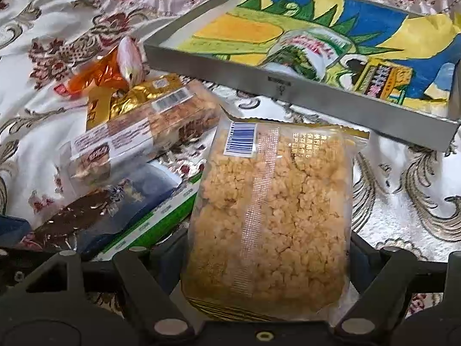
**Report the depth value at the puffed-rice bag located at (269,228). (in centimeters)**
13.0 cm

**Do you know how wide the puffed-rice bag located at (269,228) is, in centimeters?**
6.8 cm

